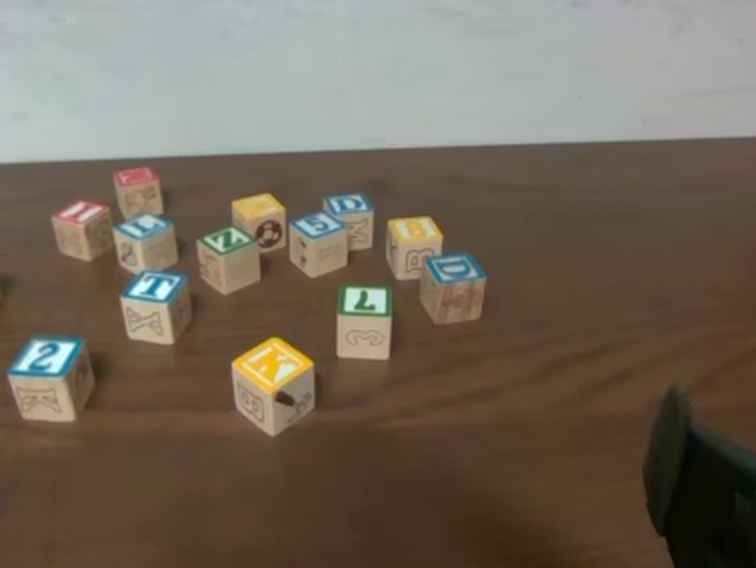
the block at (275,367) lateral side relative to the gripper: left
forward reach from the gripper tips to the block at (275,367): 19 cm
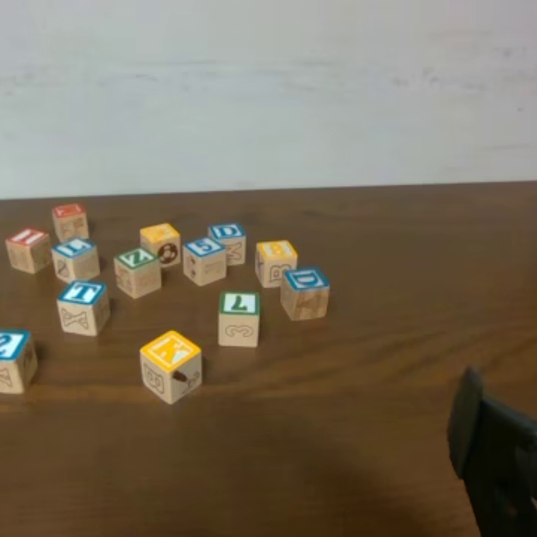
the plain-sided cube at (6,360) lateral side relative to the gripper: left
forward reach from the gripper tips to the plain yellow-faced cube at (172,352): 19 cm
